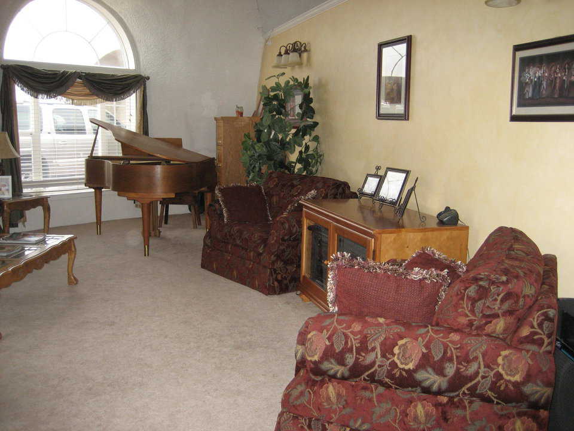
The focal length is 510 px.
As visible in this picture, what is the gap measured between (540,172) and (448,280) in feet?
4.29

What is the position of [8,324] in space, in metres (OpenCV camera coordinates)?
(-1.88, 0.74, 3.47)

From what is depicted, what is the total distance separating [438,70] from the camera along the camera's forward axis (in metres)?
3.70

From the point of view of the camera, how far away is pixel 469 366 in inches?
63.5

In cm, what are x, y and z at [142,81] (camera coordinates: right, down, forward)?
(-194, -179, 686)

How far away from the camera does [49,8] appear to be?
632cm

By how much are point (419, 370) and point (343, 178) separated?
3627 mm

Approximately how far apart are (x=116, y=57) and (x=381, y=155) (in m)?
4.26

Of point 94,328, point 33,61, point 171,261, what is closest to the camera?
point 94,328

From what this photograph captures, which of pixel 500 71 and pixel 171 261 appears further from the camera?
pixel 171 261

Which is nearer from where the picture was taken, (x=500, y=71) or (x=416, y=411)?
(x=416, y=411)

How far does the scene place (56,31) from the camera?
6.41 m

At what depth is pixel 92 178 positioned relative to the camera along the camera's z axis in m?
5.70

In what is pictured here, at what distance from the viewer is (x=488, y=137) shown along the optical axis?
3252 mm

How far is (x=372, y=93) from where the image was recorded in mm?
4570

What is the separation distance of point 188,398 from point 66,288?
215 cm

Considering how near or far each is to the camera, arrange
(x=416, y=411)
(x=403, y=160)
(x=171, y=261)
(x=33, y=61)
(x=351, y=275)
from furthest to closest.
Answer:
1. (x=33, y=61)
2. (x=171, y=261)
3. (x=403, y=160)
4. (x=351, y=275)
5. (x=416, y=411)

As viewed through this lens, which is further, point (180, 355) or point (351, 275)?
point (180, 355)

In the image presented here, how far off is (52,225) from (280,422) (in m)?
5.58

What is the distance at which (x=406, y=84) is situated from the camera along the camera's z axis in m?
4.02

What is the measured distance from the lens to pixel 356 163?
4887mm

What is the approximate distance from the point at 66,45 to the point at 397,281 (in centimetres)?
609

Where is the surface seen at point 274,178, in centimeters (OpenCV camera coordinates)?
(-12, -35, 488)
